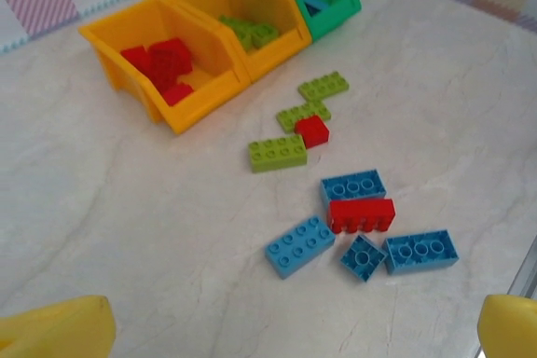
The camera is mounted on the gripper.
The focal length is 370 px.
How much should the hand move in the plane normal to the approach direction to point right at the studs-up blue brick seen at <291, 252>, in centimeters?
left by 0.2 centimeters, then down by 14.3 centimeters
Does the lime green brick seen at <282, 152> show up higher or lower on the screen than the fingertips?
higher
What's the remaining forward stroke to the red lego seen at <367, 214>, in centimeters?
23.6 centimeters
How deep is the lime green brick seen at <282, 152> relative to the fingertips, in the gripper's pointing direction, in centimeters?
31.2 centimeters
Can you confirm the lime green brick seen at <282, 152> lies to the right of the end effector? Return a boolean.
false
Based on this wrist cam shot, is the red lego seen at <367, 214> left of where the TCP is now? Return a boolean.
false
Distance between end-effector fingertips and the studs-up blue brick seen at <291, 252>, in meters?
0.255 meters
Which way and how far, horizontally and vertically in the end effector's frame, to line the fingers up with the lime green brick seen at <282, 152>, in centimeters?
left by 1.1 centimeters, then down by 8.3 centimeters
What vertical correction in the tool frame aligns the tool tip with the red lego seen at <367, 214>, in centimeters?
down by 11.7 centimeters
